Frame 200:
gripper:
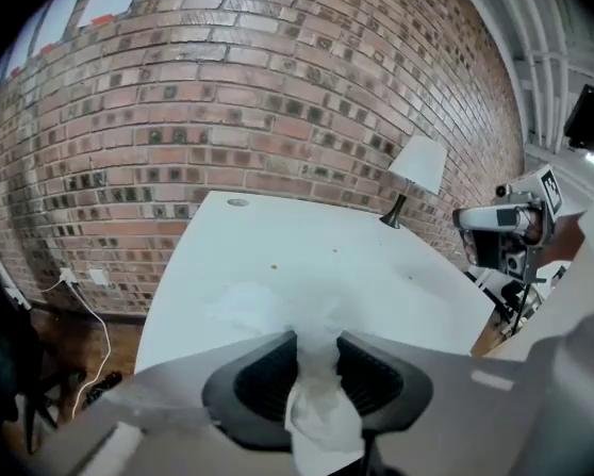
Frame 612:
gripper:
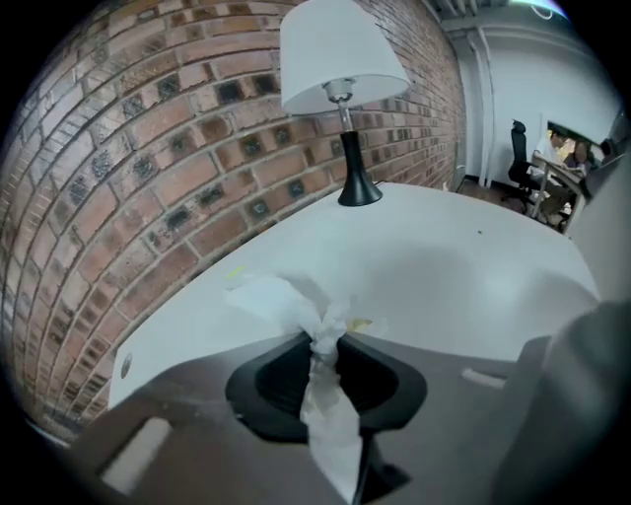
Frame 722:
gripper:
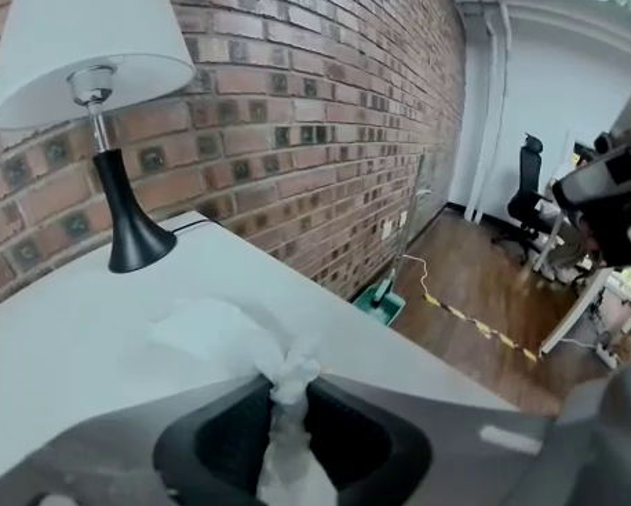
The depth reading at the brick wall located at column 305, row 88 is 44.8 cm.
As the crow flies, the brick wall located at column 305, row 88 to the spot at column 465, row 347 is 133.0 cm.
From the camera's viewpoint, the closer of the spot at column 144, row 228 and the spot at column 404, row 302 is the spot at column 144, row 228.
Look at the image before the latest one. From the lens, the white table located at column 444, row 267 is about 12.9 cm away.
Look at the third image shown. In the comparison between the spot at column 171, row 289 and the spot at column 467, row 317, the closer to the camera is the spot at column 171, row 289.
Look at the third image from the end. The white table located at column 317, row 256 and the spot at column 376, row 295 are 12.6 cm apart.
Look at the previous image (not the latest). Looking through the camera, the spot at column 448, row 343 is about 8.2 cm away.
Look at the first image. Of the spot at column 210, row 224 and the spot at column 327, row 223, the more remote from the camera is the spot at column 327, row 223.
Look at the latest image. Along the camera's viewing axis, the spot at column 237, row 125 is 36.5 cm out.
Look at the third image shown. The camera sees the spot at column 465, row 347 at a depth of 96.8 cm.
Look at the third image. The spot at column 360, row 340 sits 13.3 cm from the camera.
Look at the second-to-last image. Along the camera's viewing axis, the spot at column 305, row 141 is 29.2 cm out.
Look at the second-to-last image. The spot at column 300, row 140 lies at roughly 28.4 cm from the camera.
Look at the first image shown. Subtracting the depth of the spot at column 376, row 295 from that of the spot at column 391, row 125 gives 27.6 cm.
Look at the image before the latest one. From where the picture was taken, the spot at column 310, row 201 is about 36.5 cm away.
